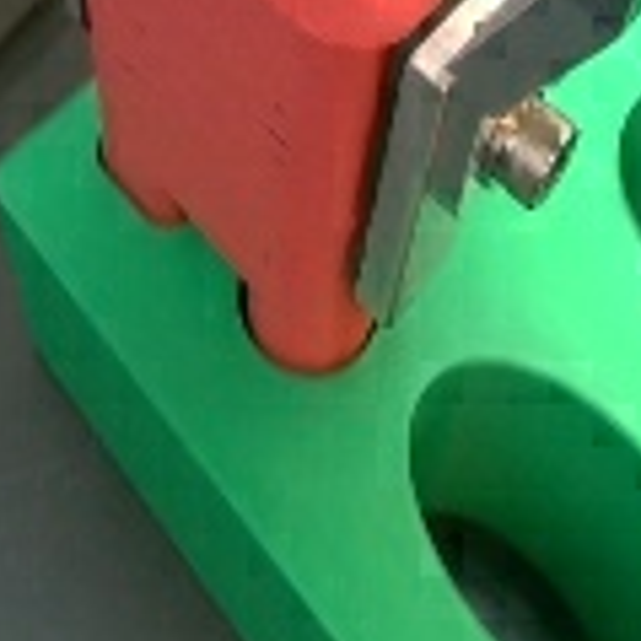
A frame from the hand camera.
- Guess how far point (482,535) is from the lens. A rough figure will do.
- 20 centimetres.
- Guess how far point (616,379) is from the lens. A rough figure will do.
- 16 centimetres.
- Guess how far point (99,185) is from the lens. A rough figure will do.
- 17 centimetres.
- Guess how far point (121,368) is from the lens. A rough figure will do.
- 16 centimetres.
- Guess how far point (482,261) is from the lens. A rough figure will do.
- 17 centimetres.
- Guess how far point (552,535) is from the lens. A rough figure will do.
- 19 centimetres.
